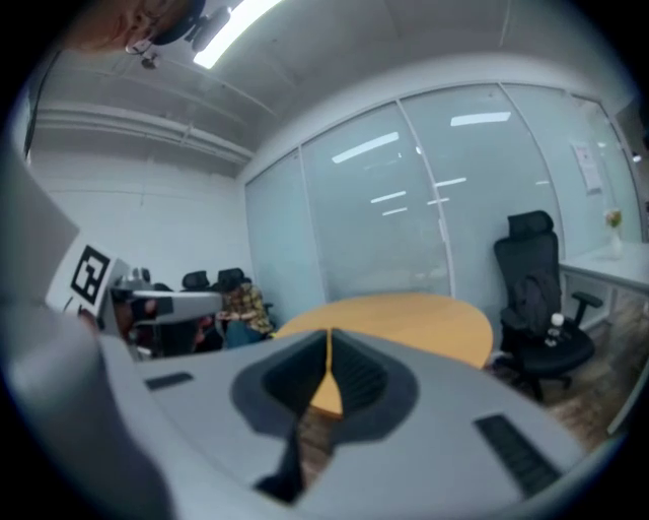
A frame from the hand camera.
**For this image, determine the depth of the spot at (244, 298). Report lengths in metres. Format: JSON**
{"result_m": 1.426}

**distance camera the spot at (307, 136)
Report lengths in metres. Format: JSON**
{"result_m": 1.383}

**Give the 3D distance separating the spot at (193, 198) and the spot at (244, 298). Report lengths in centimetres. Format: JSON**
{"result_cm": 150.2}

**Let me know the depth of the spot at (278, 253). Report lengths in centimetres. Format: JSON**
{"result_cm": 172.1}

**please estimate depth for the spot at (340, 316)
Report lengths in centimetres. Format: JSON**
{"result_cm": 85.9}

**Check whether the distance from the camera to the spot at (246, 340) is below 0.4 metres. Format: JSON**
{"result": false}

